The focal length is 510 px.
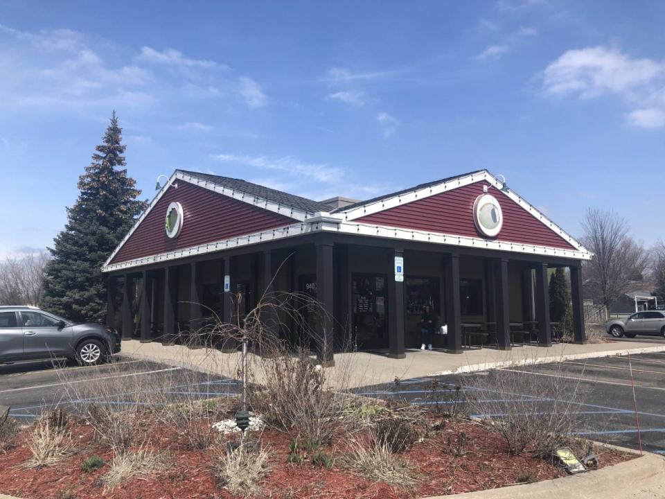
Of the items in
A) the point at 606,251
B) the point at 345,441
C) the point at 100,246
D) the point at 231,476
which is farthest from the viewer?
the point at 606,251

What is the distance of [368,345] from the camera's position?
52.4ft

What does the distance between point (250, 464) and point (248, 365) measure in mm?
1584

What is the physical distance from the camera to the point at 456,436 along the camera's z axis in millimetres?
5461

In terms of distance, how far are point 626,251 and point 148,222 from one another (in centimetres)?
3876

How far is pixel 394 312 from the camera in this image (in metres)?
13.0

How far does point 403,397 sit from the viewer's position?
7.65 m

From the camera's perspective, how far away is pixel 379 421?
528 centimetres

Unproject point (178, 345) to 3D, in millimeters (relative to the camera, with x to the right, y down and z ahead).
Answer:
(-5488, 3416, 18031)

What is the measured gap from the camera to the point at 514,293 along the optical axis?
21.0 metres

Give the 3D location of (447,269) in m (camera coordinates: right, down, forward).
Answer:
(3.40, 0.61, 15.02)

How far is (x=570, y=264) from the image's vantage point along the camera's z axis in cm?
1903

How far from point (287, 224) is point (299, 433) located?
8.13 meters

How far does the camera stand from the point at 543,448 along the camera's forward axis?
4.93 metres

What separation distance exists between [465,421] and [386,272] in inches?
423

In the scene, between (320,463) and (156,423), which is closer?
(320,463)

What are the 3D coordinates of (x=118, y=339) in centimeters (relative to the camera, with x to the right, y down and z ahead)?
(-601, 254, 1424)

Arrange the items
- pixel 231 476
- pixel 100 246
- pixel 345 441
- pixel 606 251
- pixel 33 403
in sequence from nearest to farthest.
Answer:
pixel 231 476 → pixel 345 441 → pixel 33 403 → pixel 100 246 → pixel 606 251

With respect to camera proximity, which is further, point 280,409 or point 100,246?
point 100,246

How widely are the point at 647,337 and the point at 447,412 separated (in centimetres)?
2638

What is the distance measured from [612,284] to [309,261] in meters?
32.0

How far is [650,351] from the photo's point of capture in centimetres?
1805

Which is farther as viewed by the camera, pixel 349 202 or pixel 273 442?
pixel 349 202
